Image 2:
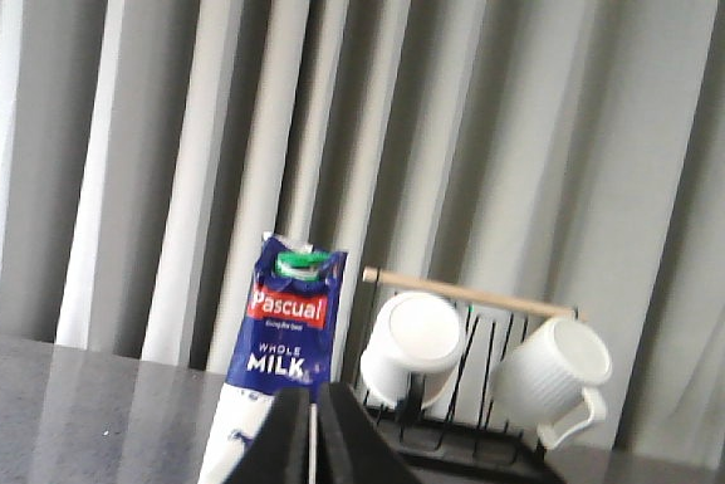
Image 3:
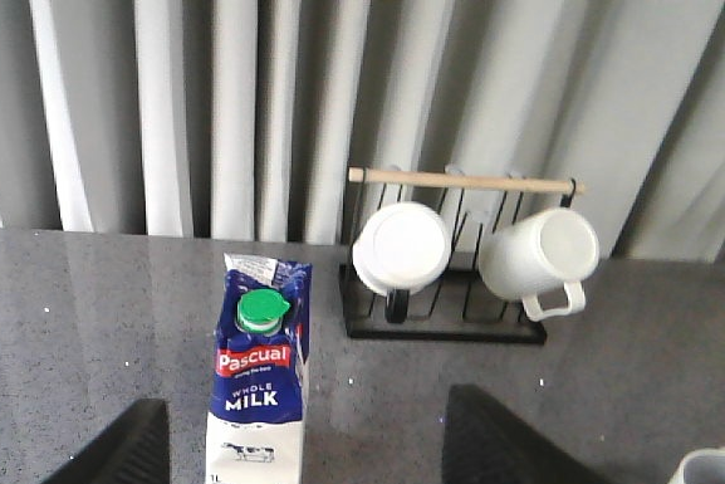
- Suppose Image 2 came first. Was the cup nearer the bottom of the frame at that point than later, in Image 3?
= yes
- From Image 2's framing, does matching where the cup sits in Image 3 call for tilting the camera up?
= no
